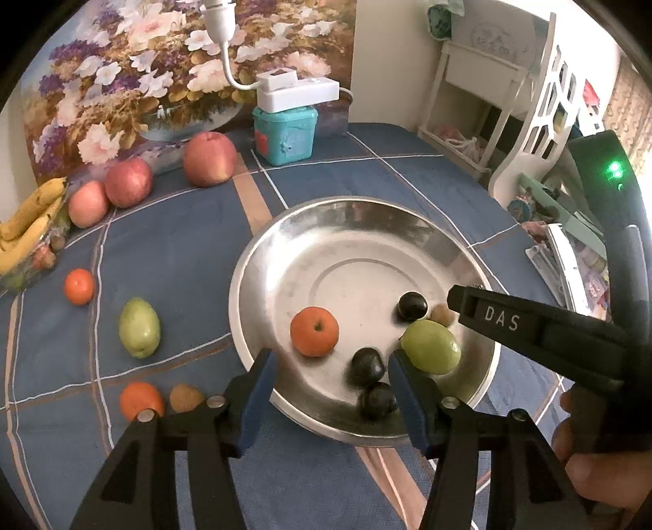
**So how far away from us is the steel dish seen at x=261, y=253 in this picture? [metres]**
0.201 metres

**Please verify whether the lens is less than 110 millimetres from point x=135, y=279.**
no

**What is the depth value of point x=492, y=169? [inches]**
16.7 inches

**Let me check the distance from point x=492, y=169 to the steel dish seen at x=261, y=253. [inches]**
20.8 inches

